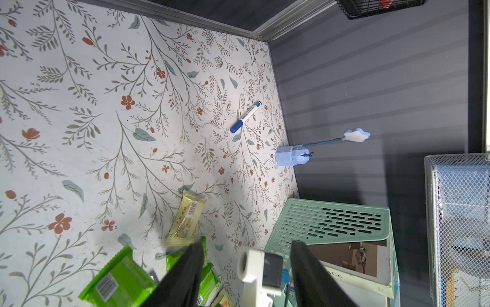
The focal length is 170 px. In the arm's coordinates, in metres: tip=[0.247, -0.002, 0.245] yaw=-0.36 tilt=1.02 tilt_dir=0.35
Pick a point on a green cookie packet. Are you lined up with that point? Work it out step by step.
Green cookie packet: pixel (121, 286)
Spot straight below the gripper: (117, 205)
Error right in the picture ~ -0.013 m (measured parallel to the ground, though from here the point appears right of the landing spot)
Error up in the picture ~ -0.064 m
Picture right, in the arm's axes = (cos(yaw), sin(yaw)) = (cos(-0.36), sin(-0.36)) = (0.936, -0.352)
Picture up, in the arm's axes = (-sin(yaw), cos(yaw)) = (0.352, 0.936)
Move = error right * picture right + error up * picture up = -0.013 * (0.936, -0.352) + (-0.064) * (0.352, 0.936) = (-0.035, -0.055) m
Goal = tip + move = (0.247, -0.002) + (-0.035, -0.055) = (0.212, -0.057) m
Distance to move = sqrt((-0.035)**2 + (-0.055)**2) = 0.065 m
Lined up (within 0.02 m)? 0.065 >= 0.02, so no
